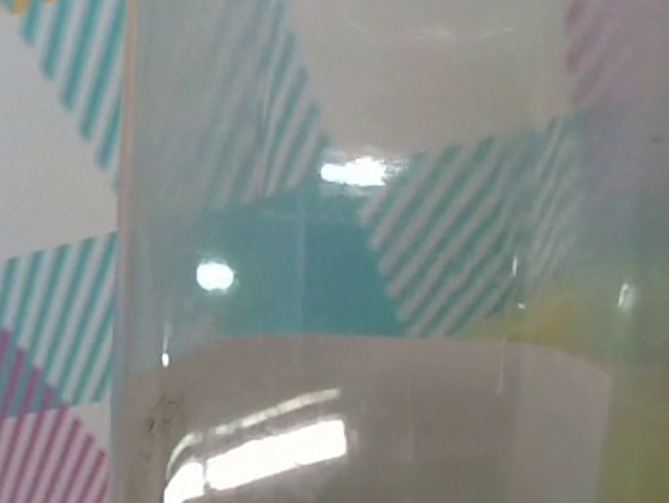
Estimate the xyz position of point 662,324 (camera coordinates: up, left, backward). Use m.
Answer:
(-0.025, -0.113, -0.254)

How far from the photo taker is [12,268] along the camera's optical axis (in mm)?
320

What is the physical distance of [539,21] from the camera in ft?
0.738

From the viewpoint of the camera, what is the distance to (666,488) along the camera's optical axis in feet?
0.877

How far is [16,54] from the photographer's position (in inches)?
10.28

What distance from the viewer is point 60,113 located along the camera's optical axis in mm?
273

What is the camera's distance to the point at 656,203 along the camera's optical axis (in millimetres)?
259

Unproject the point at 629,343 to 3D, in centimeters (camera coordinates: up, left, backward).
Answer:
(-3.2, -10.2, -25.4)

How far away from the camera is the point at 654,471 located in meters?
0.263

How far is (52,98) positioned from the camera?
0.270m

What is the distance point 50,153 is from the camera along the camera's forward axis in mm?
284

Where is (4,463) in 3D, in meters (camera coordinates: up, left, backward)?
(-0.114, 0.177, -0.402)
